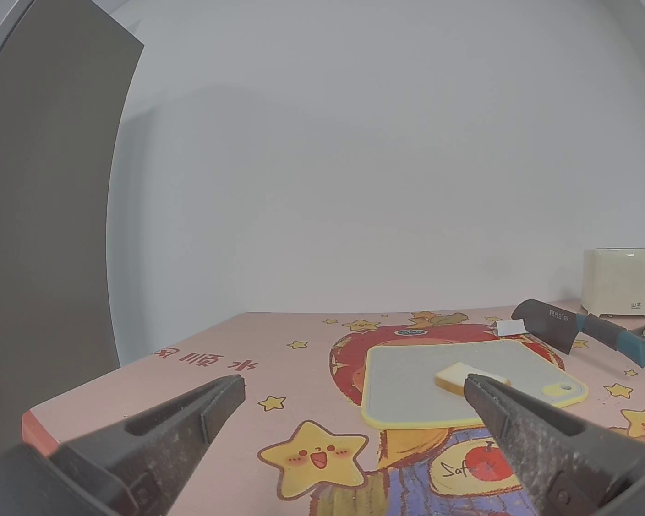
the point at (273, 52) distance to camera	67.5cm
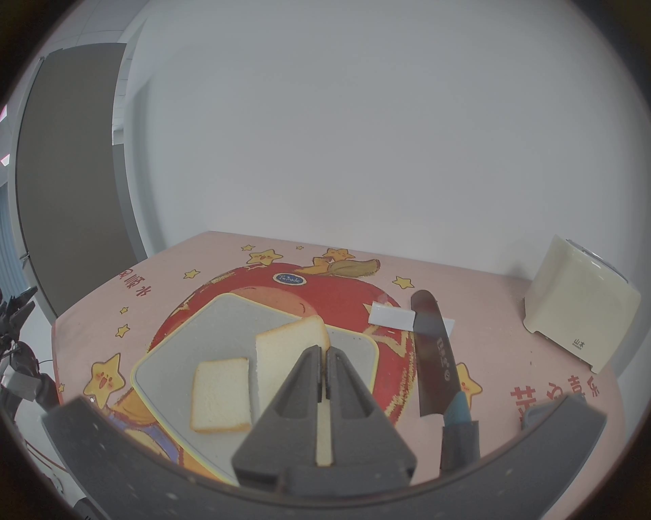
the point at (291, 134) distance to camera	36.6cm
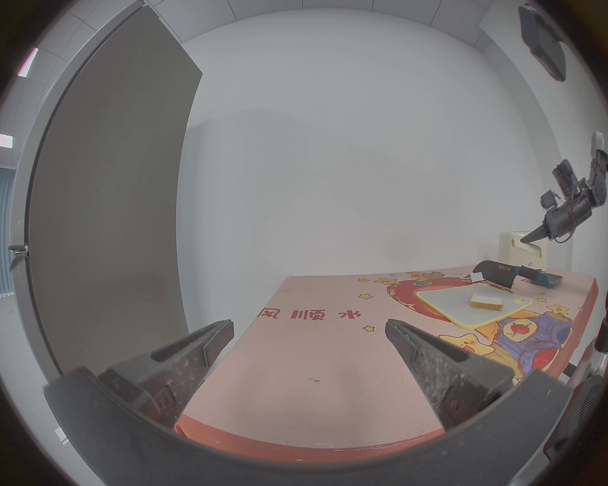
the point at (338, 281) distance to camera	55.6cm
